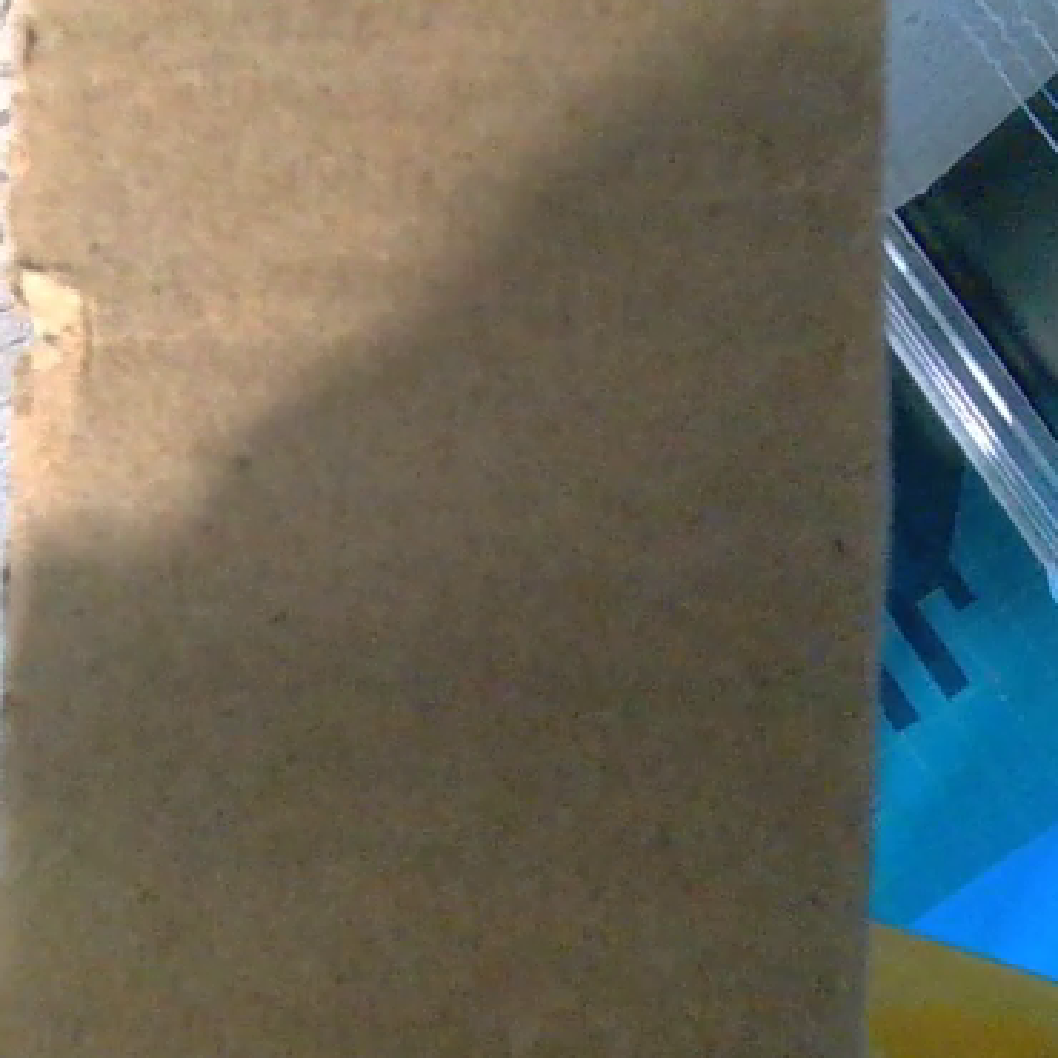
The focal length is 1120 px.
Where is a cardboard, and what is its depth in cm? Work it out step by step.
Position in the image: (433, 764)
Endpoints: (15, 513), (878, 543)
Apparent span = √((878 - 15)² + (543 - 513)²) = 864 px
Physical span ≈ 3.9 cm
Depth = focal length × physical span / apparent span = 1120 × 3.9 / 864 = 5.1 cm
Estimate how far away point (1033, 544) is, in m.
0.765
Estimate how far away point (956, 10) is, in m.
0.325
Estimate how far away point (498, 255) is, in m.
0.050
